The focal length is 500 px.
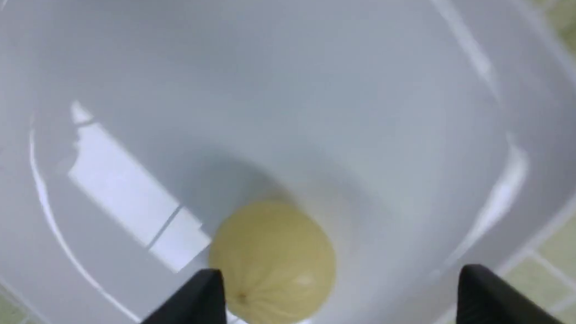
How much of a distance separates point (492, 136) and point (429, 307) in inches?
2.99

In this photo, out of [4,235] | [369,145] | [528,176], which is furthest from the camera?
[4,235]

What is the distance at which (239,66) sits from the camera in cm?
21.5

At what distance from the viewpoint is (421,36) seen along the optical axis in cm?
18.7

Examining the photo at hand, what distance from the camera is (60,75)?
0.25 metres

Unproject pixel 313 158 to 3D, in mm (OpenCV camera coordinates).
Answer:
(11, -2, 216)

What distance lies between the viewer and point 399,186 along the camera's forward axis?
0.21 metres

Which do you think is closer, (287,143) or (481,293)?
(481,293)

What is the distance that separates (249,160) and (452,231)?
0.09 meters

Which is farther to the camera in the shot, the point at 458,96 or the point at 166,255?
the point at 166,255

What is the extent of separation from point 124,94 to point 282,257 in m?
0.11

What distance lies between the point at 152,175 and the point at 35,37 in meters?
0.08

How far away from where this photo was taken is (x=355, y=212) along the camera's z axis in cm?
21.8

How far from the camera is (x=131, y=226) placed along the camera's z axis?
25.5cm

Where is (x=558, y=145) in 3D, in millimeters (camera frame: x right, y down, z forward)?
(98, -6, 177)

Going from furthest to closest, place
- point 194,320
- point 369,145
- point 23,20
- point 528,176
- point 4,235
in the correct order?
point 4,235 → point 23,20 → point 369,145 → point 528,176 → point 194,320

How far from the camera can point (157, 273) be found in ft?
0.84

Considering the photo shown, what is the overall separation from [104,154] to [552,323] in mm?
215

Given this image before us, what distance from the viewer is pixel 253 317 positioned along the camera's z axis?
0.643 feet

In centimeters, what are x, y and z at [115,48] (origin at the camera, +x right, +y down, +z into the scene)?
(-7.8, -5.1, 23.4)

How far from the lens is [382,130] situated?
0.670ft

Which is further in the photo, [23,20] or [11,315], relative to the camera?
[11,315]

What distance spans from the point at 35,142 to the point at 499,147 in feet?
0.72
